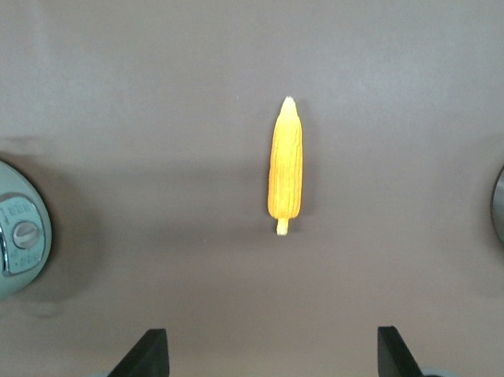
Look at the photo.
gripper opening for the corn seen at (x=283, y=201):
4.6 centimeters
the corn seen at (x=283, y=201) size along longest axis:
20.8 centimeters
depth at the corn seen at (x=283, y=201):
53.3 centimeters
